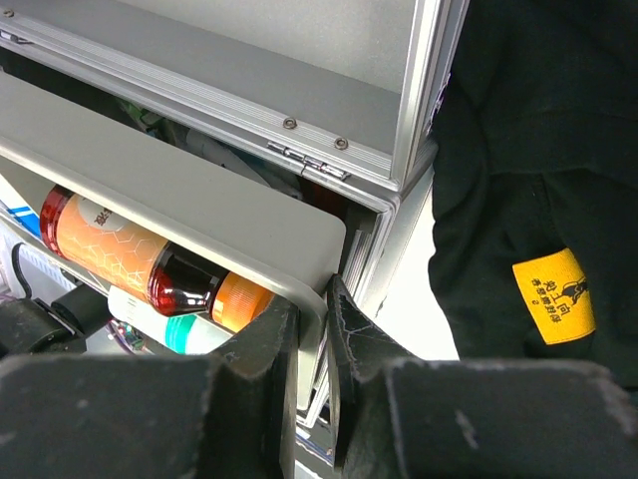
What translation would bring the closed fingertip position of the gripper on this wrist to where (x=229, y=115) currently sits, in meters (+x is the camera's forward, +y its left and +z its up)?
(0.004, 0.033, 0.066)

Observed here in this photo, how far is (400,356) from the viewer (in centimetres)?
7.7

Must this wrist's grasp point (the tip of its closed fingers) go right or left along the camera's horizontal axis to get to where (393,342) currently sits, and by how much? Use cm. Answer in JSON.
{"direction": "right", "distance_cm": 1.8}

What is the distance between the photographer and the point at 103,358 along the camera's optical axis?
0.034 m

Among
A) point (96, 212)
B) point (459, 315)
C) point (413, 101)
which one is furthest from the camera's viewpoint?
point (459, 315)

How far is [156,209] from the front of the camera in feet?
0.409

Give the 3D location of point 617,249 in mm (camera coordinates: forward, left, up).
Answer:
(178, -138, -4)

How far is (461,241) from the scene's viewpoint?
0.225 meters

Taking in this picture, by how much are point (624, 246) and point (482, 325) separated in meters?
0.102

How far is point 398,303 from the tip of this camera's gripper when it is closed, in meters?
0.169

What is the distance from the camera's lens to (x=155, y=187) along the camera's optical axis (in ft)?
0.428

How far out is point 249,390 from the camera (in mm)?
44

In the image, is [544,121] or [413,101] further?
[544,121]

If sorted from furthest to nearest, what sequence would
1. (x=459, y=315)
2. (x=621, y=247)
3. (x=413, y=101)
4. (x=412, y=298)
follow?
(x=412, y=298) > (x=459, y=315) > (x=621, y=247) > (x=413, y=101)

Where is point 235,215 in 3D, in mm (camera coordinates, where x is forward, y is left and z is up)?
(127, 27, 8)

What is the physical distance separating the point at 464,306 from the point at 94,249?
0.214m

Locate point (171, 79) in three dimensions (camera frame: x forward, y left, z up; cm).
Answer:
(16.8, 6.4, 7.0)

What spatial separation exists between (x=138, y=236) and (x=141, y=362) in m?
0.126

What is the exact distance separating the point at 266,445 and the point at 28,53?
0.726 ft

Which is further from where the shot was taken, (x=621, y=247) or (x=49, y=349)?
(x=49, y=349)

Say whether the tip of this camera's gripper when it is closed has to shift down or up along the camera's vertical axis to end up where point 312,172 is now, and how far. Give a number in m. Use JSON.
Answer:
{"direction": "up", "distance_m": 0.042}

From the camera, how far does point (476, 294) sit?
0.244 meters

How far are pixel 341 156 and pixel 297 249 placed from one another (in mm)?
40

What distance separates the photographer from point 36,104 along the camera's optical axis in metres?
0.151

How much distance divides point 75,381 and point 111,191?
11.0 centimetres

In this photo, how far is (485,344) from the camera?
266mm

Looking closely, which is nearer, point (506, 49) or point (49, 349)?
point (506, 49)
